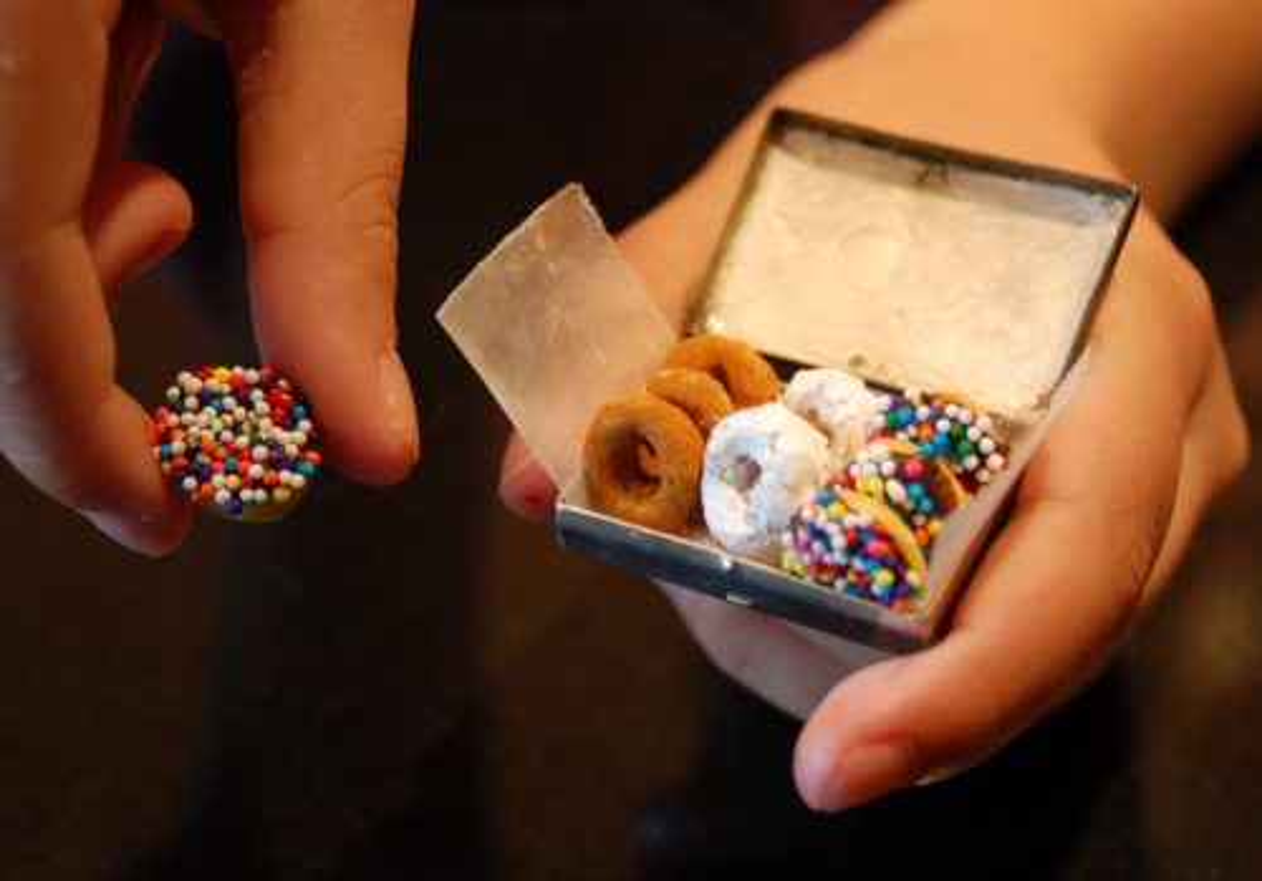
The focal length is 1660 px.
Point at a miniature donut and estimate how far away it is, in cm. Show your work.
Location: (238, 440)
Edges: (165, 402), (309, 480)
Span in pixels = sqrt((309 - 165)**2 + (480 - 402)**2) = 164 px
Actual span ~ 1.3 cm
Distance = focal length * actual span / span in pixels = 1660 * 1.3 / 164 = 13.2 cm
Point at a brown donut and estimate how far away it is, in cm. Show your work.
Location: (627, 468)
Edges: (619, 397), (670, 531)
Span in pixels = sqrt((670 - 619)**2 + (531 - 397)**2) = 143 px
Actual span ~ 1.3 cm
Distance = focal length * actual span / span in pixels = 1660 * 1.3 / 143 = 15.1 cm
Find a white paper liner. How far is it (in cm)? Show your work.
Location: (559, 329)
Edges: (551, 200), (566, 498)
Span in pixels = sqrt((566 - 551)**2 + (498 - 200)**2) = 298 px
Actual span ~ 2.8 cm
Distance = focal length * actual span / span in pixels = 1660 * 2.8 / 298 = 15.6 cm
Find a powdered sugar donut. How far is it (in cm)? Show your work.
Location: (760, 475)
Edges: (725, 546), (788, 410)
Span in pixels = sqrt((788 - 725)**2 + (546 - 410)**2) = 150 px
Actual span ~ 1.3 cm
Distance = focal length * actual span / span in pixels = 1660 * 1.3 / 150 = 14.4 cm
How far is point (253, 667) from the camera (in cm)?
15.8
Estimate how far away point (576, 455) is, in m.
0.154
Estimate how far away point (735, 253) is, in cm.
16.8
